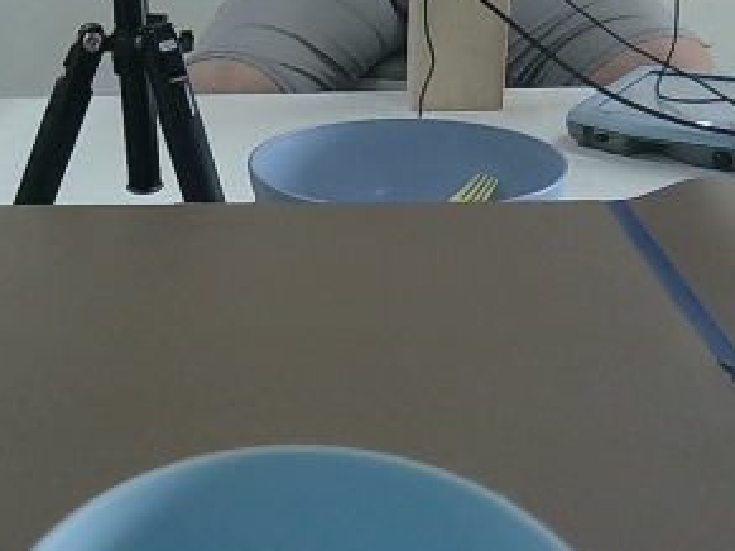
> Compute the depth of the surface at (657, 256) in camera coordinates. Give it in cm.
57.7
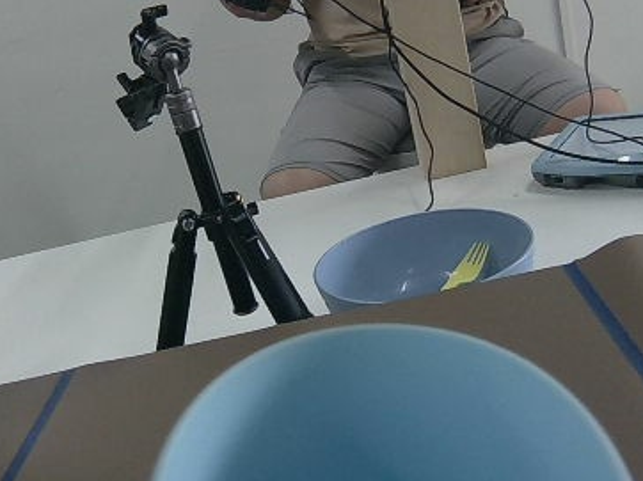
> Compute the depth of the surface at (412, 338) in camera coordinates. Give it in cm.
19.3
